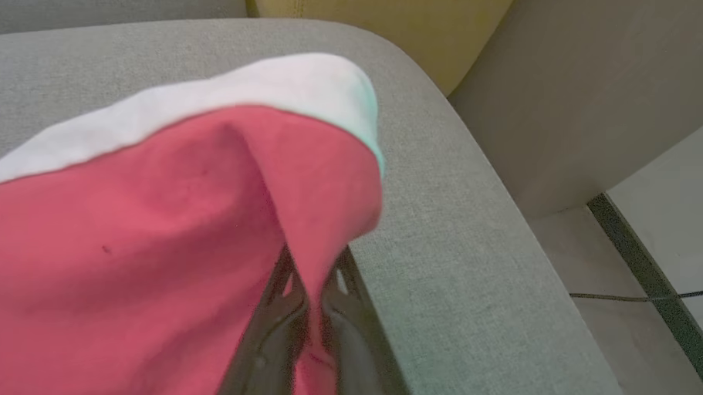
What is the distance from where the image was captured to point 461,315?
7.78 inches

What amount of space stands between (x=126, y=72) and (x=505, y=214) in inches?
10.15

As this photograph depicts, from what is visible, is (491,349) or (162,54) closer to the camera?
(491,349)

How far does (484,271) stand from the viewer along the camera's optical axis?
22.1 cm

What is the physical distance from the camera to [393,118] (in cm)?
27.7

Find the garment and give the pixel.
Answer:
[109,271]

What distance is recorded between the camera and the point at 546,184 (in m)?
0.605

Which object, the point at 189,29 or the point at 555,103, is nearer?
the point at 189,29

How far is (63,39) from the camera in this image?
24.0cm

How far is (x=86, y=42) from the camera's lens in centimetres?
24.3

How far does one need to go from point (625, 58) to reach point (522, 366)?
385 millimetres

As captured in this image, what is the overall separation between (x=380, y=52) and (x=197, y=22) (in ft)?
0.494

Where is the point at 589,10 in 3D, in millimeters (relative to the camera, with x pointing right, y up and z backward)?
(255, 201, -437)

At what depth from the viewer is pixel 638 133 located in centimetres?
56.9

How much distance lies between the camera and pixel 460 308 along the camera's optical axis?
200 mm

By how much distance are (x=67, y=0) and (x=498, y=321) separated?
1.403 ft

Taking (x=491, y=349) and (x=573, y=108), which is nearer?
(x=491, y=349)

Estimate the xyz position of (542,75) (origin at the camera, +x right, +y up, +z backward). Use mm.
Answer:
(237, 152, -506)
